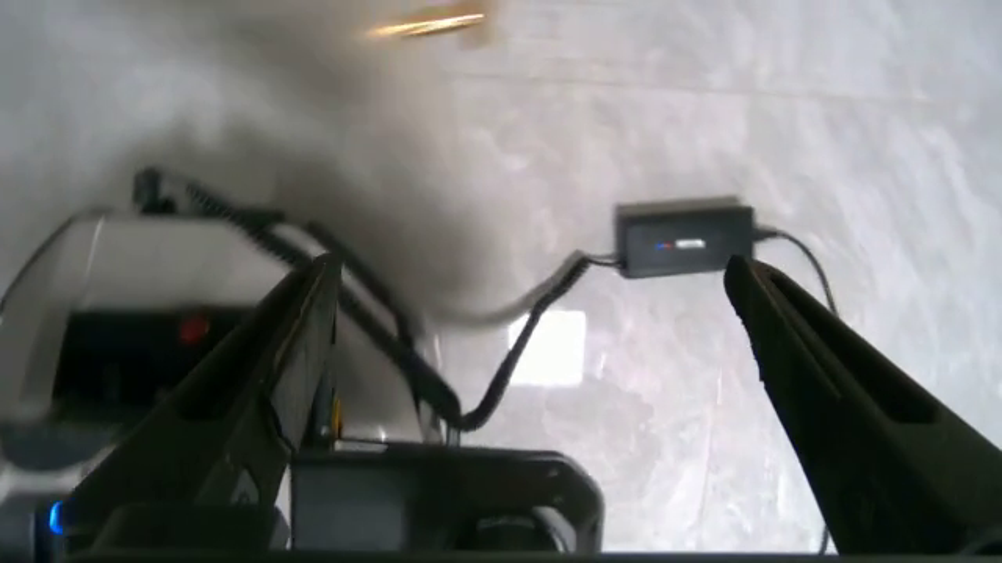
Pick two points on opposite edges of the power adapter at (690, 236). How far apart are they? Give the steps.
True size ≈ 21.6 cm
Edges: (618, 242), (755, 232)
Size in pixels = √((755 − 618)² + (242 − 232)²) = 137 px
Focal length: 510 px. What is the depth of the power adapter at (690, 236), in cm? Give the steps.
Distance from the camera = focal length × true size / size in pixels = 510 × 21.6 / 137 = 80.4 cm
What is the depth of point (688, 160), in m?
0.808
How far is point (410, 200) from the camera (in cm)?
79.5
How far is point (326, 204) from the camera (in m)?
0.789
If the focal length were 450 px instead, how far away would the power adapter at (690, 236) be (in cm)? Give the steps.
Distance from the camera = focal length × true size / size in pixels = 450 × 21.6 / 137 = 70.9 cm
